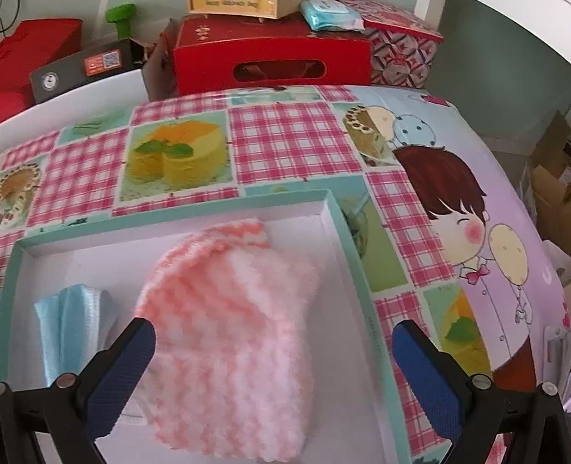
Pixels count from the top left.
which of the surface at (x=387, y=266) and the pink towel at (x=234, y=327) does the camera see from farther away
surface at (x=387, y=266)
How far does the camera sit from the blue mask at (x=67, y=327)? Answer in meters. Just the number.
0.148
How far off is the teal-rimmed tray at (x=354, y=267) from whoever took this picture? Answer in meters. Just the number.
0.191
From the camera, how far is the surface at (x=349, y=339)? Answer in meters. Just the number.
0.184
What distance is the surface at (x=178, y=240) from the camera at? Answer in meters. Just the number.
0.219
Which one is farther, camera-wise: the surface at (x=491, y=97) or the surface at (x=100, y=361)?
surface at (x=491, y=97)
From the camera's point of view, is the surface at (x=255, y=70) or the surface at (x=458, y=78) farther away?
surface at (x=458, y=78)
